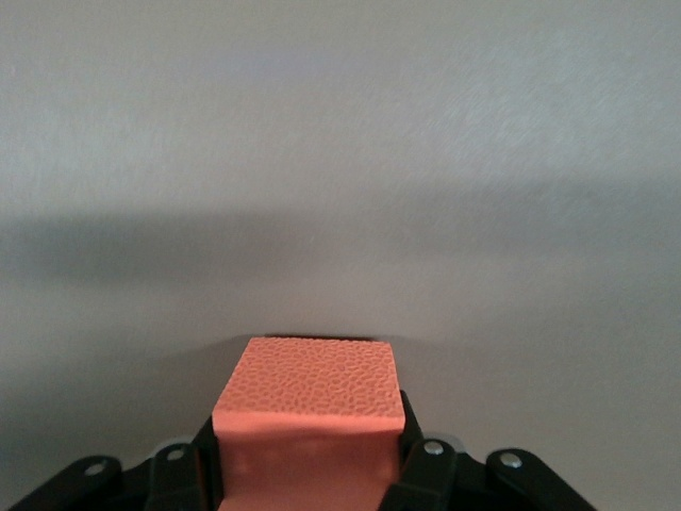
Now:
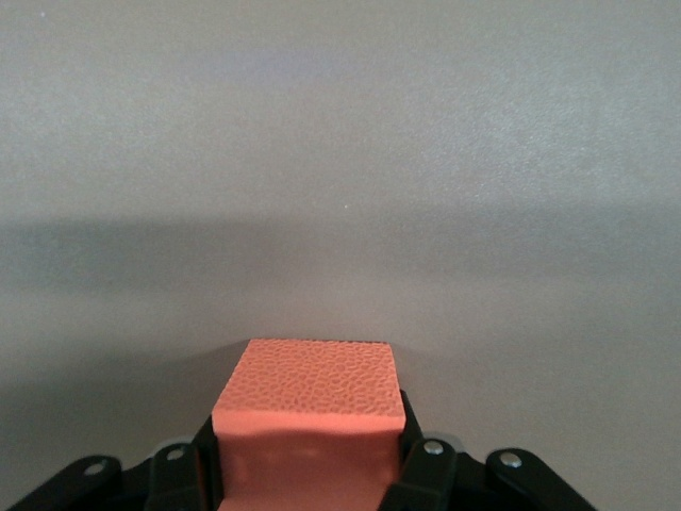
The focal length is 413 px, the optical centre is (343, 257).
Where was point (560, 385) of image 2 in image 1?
[522, 397]
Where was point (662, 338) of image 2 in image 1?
[617, 349]
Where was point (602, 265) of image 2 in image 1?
[558, 284]
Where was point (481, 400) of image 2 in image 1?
[448, 414]
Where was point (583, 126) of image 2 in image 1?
[534, 154]
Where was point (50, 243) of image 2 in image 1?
[35, 284]
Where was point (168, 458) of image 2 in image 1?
on the gripper
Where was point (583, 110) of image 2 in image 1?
[534, 139]
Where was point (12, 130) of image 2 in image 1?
out of view
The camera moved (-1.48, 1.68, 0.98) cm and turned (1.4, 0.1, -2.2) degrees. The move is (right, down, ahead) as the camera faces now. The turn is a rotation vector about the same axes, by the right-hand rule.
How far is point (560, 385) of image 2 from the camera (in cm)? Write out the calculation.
In image 1: (522, 397)
Lens distortion: small
Without the rotation = (522, 397) rotated by (-1.4, -0.1, 2.2) degrees = (517, 415)
Shift in x = 517 − 560 = -43 px
Pixels from centre = 517 − 343 = 174 px
Depth = (focal length × move right − pixels from centre × move ahead) / shift = (413 × (-1.48) − 174 × 0.98) / (-43) = (-611.24 − 170.52) / (-43) = -781.76 / (-43) = 18.2 cm
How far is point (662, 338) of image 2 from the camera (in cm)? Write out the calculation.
In image 1: (617, 349)
Lens distortion: small
Without the rotation = (617, 349) rotated by (-1.4, -0.1, 2.2) degrees = (614, 370)
Shift in x = 614 − 662 = -48 px
Pixels from centre = 614 − 343 = 271 px
Depth = (focal length × move right − pixels from centre × move ahead) / shift = (413 × (-1.48) − 271 × 0.98) / (-48) = (-611.24 − 265.58) / (-48) = -876.82 / (-48) = 18.3 cm
